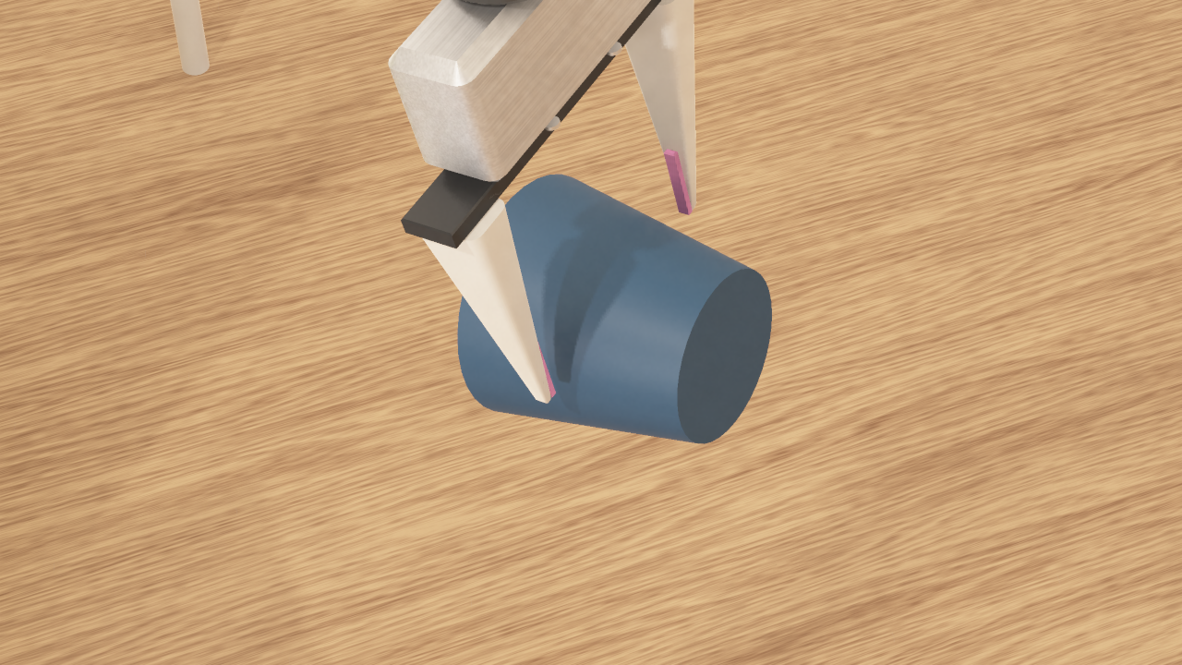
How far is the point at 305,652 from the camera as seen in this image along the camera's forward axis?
5.415 ft

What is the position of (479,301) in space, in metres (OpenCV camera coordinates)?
(-0.033, -0.009, 0.594)

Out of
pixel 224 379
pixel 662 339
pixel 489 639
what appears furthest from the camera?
pixel 224 379

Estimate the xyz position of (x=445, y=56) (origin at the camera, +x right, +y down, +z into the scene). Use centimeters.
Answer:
(-3.9, -7.3, 53.7)

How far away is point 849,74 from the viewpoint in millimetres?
2098

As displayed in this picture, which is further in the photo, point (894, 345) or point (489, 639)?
point (894, 345)

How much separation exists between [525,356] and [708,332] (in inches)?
2.42

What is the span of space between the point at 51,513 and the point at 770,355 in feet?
2.142

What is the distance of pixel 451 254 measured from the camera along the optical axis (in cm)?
57.6

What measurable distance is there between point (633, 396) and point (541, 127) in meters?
0.108

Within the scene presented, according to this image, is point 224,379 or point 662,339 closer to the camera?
point 662,339

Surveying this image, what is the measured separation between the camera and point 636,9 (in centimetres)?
59.4

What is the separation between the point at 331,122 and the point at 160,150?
171mm

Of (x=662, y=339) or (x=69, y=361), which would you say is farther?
(x=69, y=361)

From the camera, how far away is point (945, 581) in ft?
5.611

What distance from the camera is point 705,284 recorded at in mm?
633

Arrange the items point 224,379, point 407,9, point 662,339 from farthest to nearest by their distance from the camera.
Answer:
point 407,9
point 224,379
point 662,339

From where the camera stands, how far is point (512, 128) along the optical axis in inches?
21.92

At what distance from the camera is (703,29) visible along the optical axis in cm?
213.5

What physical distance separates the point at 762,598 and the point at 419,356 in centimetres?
39.1

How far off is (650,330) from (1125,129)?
1.534m

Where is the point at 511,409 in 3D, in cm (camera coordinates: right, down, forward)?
(-2.7, 2.6, 67.6)

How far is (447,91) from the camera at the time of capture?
53.9 centimetres
